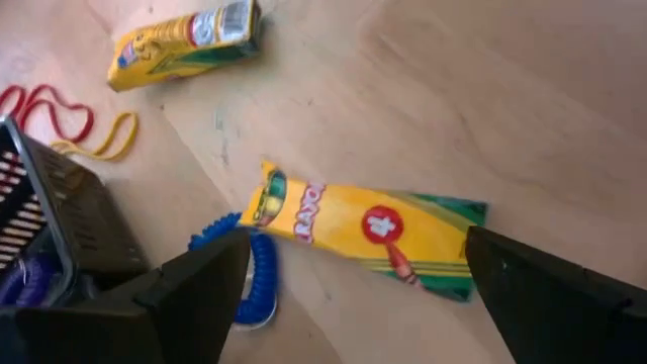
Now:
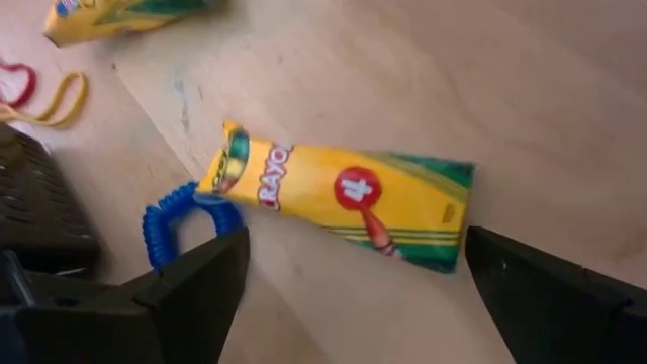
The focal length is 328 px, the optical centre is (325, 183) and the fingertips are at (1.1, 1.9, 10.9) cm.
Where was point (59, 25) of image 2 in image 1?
[119, 75]
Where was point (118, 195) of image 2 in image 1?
[165, 224]
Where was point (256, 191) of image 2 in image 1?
[292, 226]
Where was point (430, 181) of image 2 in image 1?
[447, 219]
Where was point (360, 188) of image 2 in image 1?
[384, 225]
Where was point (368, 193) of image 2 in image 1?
[392, 229]
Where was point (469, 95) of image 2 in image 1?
[482, 138]
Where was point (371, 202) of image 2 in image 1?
[394, 237]
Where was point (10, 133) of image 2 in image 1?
[71, 165]
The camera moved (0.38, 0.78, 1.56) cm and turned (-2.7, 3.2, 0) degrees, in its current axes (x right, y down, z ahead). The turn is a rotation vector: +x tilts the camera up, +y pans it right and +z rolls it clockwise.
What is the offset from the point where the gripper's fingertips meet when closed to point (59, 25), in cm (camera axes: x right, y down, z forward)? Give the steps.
Match in image 1: (119, 75)
Lens distortion: small
Without the rotation = (119, 75) rotated by (2.7, -3.2, 0) degrees = (89, 53)
Shift in x = 89 − 59 = 30 px
Pixels from centre = 89 − 325 = -236 px
Depth = (focal length × move right − pixels from centre × move ahead) / shift = (328 × 0.38 − (-236) × 1.56) / 30 = (124.64 − (-368.16)) / 30 = 492.8 / 30 = 16.4 cm
Right of the camera ≈ -13.5 cm
Down from the camera ≈ -8.0 cm
From the fingertips = (right, down, depth) − fingertips = (-13.5, -8.0, 16.4) − (1.1, 1.9, 10.9) = (-14.6, -9.9, 5.5) cm
Between the fingers? no
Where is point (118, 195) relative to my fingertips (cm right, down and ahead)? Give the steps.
Match in image 1: (165, 224)
Lens distortion: small
Without the rotation = (165, 224) rotated by (2.7, -3.2, 0) degrees = (143, 209)
Shift in x = 143 − 118 = 25 px
Pixels from centre = 143 − 325 = -182 px
Depth = (focal length × move right − pixels from centre × move ahead) / shift = (328 × 0.38 − (-182) × 1.56) / 25 = (124.64 − (-283.92)) / 25 = 408.56 / 25 = 16.3 cm
Right of the camera = (x − centre x) × depth / focal length = (118 − 325) × 16.3 / 328 = -10.3 cm
Down from the camera = (y − centre y) × depth / focal length = (195 − 183) × 16.3 / 328 = 0.6 cm
From the fingertips = (right, down, depth) − fingertips = (-10.3, 0.6, 16.3) − (1.1, 1.9, 10.9) = (-11.4, -1.3, 5.4) cm
Between the fingers? no
